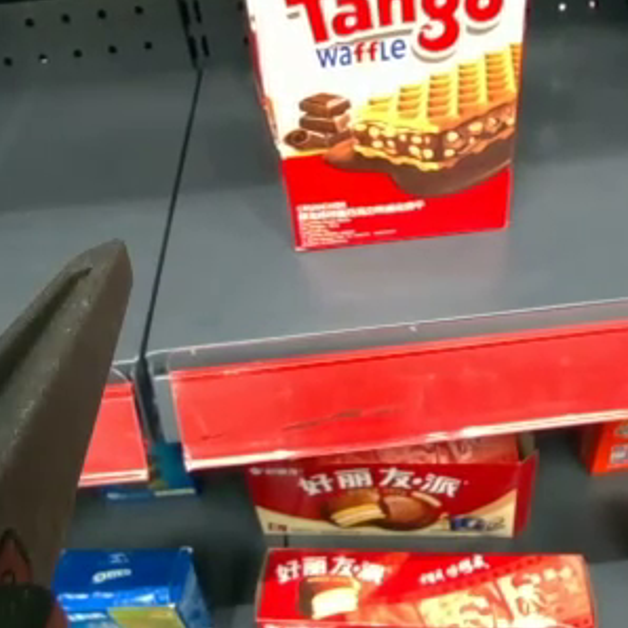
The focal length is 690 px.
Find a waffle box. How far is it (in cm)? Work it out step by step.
Position in the image: (386, 66)
Opposite edges: (258, 79), (519, 79)
Apparent size = 519 - 258 = 261 px
Physical size: about 10.6 cm
Depth = focal length * physical size / apparent size = 690 * 10.6 / 261 = 28.0 cm
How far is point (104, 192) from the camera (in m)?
0.36
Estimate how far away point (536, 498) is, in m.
0.65
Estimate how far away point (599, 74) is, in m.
0.43
